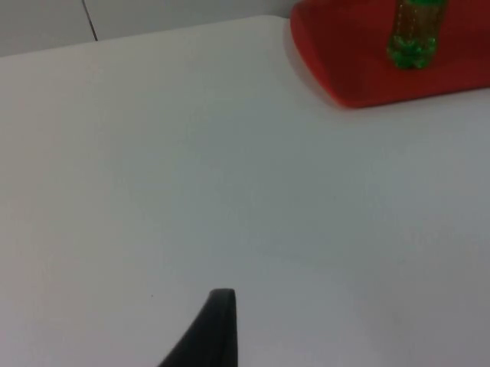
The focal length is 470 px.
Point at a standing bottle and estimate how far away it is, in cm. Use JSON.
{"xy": [413, 34], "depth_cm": 59.8}
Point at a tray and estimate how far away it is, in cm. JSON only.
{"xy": [344, 62], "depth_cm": 65.5}
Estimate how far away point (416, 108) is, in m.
0.600
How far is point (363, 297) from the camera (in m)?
0.435
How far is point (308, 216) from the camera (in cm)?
49.6
